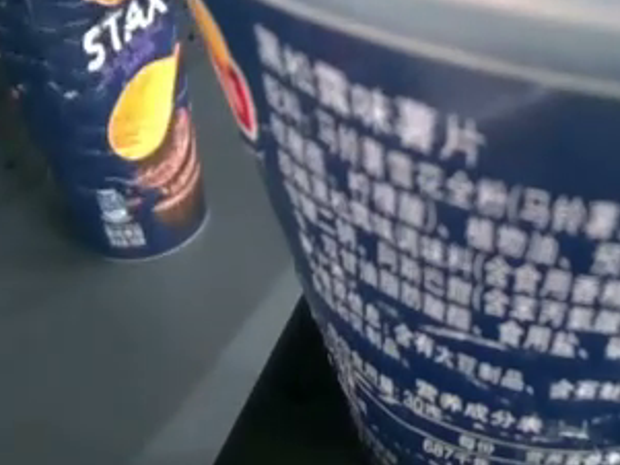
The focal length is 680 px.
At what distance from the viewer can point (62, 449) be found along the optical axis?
28.4cm

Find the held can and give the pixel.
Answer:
(610, 272)

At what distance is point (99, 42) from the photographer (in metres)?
0.269

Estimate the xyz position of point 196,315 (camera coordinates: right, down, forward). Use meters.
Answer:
(-0.050, 0.039, 0.329)

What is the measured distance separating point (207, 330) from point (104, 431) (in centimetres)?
6.0

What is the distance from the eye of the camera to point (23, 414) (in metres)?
0.298

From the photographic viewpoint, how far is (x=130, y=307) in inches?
13.16

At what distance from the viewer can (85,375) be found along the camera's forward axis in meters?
0.310

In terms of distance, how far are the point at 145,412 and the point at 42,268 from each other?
10.2 cm

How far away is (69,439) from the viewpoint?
28.8 centimetres

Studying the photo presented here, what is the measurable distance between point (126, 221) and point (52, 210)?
2.54 inches

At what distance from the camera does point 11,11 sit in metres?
0.260

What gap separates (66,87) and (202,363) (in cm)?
12.6

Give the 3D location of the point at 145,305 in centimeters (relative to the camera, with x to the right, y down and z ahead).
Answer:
(-7.4, 3.4, 33.5)

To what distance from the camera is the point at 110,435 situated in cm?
28.8
